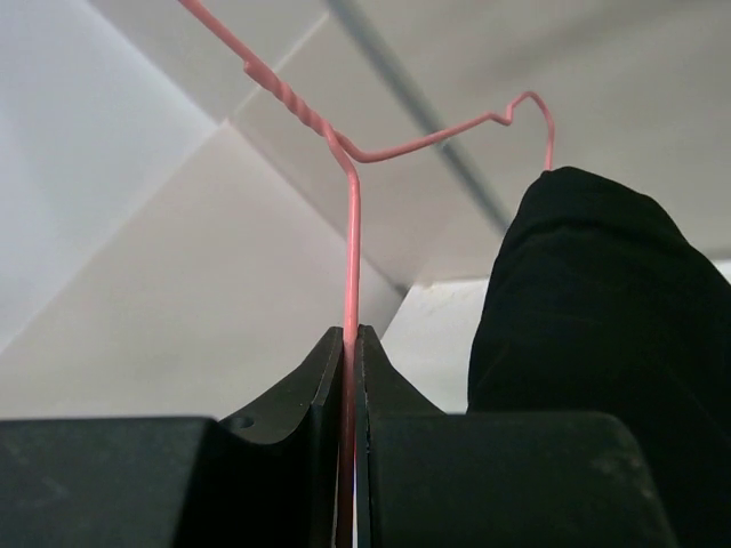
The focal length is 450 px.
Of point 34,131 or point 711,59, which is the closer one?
point 711,59

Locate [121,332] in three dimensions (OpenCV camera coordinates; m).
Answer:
(-0.423, 0.095, 0.771)

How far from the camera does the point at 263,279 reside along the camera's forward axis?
3.080 feet

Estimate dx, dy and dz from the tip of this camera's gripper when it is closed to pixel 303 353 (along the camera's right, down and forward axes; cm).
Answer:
(-13.4, 14.6, 83.1)

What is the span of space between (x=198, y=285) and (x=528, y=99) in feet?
2.124

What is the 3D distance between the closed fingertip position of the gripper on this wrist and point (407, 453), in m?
0.118

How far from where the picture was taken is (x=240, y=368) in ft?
2.929

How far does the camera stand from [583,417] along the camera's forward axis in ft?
0.114

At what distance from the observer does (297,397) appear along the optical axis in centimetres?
8.7

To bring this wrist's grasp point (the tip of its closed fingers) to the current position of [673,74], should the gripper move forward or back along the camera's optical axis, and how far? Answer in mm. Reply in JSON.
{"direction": "forward", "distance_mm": 302}

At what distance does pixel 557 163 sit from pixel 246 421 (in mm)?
625

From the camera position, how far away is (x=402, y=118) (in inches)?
26.79

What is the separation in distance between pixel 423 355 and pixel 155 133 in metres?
0.650

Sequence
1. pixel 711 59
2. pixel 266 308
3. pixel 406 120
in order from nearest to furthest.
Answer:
pixel 711 59, pixel 406 120, pixel 266 308

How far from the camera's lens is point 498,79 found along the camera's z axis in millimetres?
553

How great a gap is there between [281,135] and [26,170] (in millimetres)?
416

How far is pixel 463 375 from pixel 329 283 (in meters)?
0.397

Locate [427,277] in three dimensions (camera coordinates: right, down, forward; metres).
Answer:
(0.136, 0.001, 1.024)

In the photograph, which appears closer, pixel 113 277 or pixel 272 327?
pixel 113 277

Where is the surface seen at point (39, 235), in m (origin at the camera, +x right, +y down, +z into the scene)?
(-0.517, -0.065, 0.702)

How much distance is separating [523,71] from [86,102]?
700 millimetres

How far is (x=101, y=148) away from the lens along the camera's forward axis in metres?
0.764

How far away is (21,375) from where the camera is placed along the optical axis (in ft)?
2.236

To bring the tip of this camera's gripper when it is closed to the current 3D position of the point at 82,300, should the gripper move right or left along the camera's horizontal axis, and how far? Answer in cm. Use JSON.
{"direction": "left", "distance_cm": 46.6}

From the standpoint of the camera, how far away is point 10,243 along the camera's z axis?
0.680 meters

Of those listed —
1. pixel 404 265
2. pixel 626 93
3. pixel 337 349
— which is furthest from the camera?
pixel 404 265
